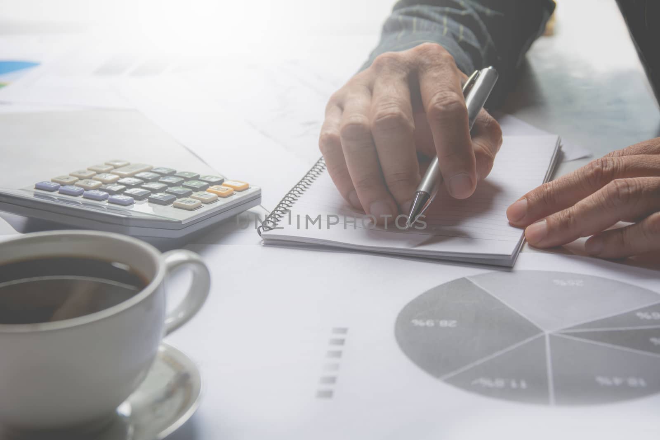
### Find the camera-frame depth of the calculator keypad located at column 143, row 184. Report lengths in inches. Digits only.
19.1

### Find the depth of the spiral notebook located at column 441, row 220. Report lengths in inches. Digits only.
18.8

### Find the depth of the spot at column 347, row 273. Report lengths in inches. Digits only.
16.9

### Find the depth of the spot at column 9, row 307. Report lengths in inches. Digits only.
12.7

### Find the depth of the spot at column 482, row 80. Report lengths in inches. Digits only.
21.3

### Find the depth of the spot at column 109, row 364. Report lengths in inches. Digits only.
12.3

